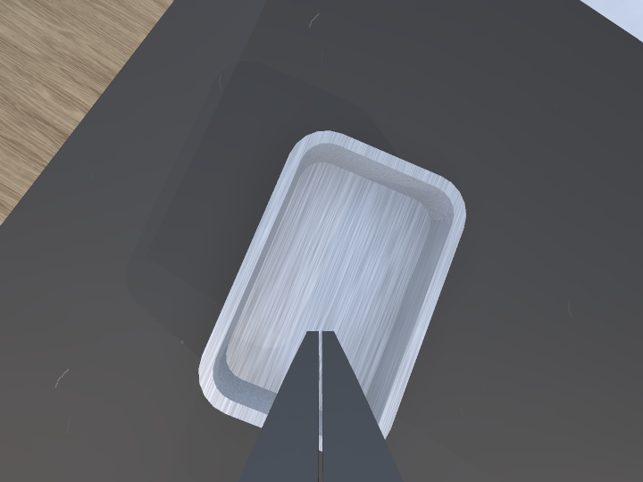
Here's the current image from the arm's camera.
Please give distance of point (1, 176) from the tray at (336, 275). Reply in plain English.
Around 137.9 cm.
Please give distance of point (599, 247) from point (97, 476). Reply in plain English.
Around 37.2 cm.
Please give distance of point (531, 86) from point (487, 387). Reply in plain English.
Around 22.3 cm.
Please give distance of point (55, 63) from point (415, 2). Reply in plain English.
Around 137.5 cm.
Depth estimate for the tray at (336, 275), please. Reply in plain English.
It's about 23.1 cm away.
